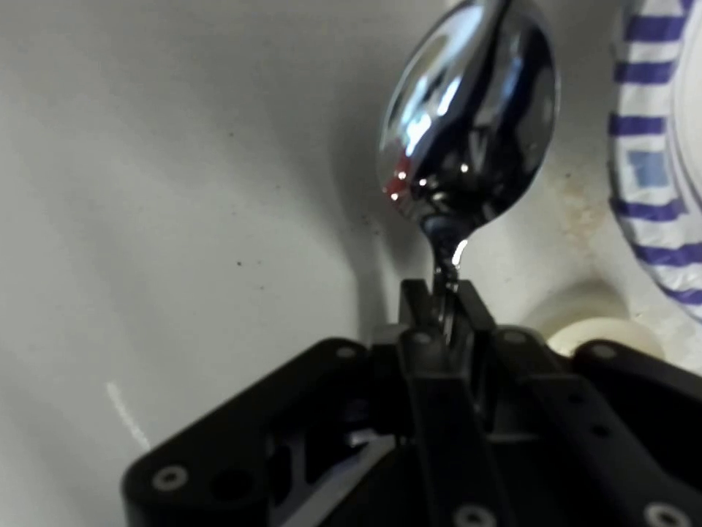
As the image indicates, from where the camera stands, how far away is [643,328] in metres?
0.18

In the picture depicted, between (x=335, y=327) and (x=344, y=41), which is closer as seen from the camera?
(x=344, y=41)

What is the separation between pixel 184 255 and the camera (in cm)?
19.8

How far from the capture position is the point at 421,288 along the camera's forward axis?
164 millimetres

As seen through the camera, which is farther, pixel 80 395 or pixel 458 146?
pixel 80 395

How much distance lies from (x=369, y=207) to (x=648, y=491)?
0.12 metres

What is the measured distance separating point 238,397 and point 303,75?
0.338 feet

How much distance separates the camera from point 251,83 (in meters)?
0.17

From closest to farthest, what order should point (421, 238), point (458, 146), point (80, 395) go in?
point (458, 146) < point (421, 238) < point (80, 395)

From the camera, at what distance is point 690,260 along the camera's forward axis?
13.4 cm

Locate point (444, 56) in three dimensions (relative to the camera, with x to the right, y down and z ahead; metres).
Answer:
(0.023, -0.051, 0.132)

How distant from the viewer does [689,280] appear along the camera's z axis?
13.6 cm

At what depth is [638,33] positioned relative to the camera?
0.377 feet

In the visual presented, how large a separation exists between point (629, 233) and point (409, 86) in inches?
2.62

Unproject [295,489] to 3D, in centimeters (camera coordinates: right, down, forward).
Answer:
(-1.1, 4.4, 10.5)

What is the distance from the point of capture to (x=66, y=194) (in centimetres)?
19.2

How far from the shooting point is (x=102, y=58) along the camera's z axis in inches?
6.67

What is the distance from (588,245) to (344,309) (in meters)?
0.09

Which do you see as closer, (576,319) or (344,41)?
(344,41)

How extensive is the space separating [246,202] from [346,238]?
1.46 inches

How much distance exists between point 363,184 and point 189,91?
0.06m

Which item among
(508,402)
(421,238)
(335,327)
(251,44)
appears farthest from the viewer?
(335,327)

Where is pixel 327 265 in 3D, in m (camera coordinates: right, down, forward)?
(-0.009, 0.001, 0.193)
